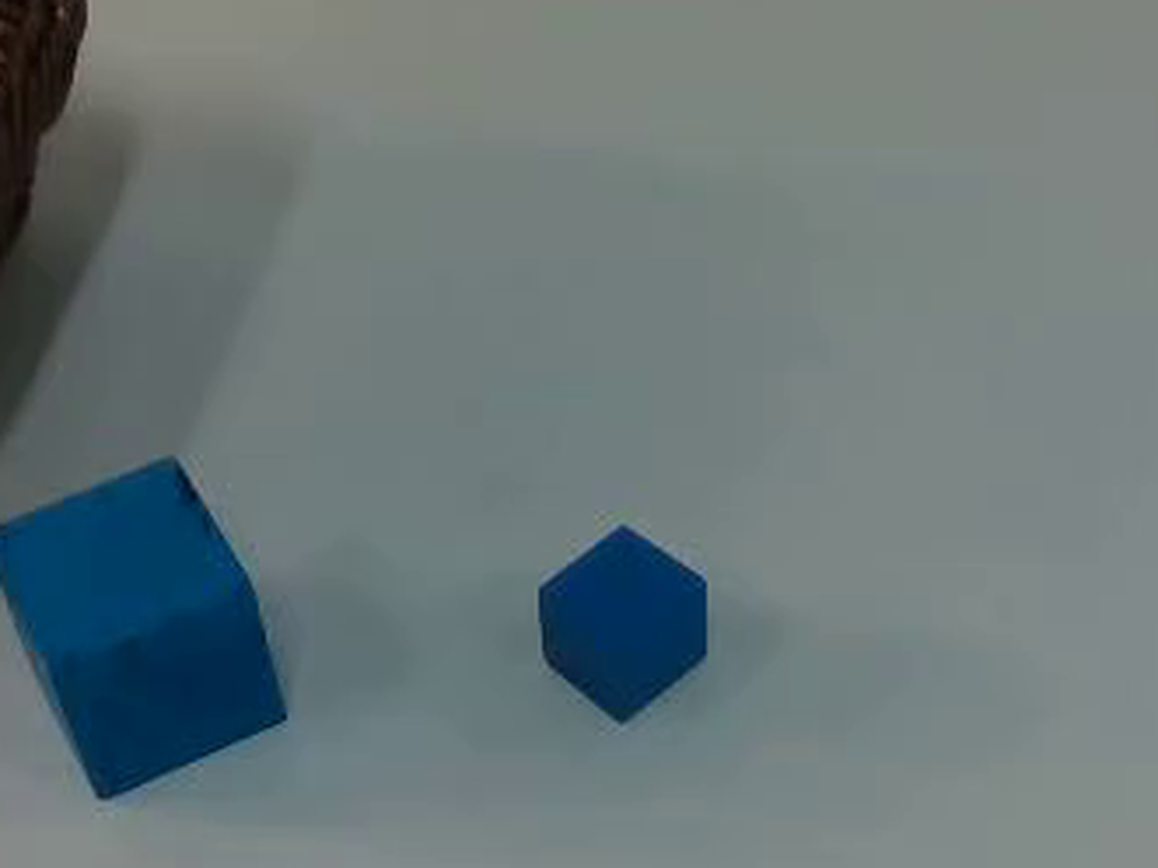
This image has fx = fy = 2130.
1. Is it accurate to tell a viewer of this photo that the small blue cube seen at (620, 607) sits on the left side of the big blue block seen at (124, 582)?
no
2. If a robot used the big blue block seen at (124, 582)'s position as its estimate of where the small blue cube seen at (620, 607) is, which way would that estimate be off in the image, right or left?
left
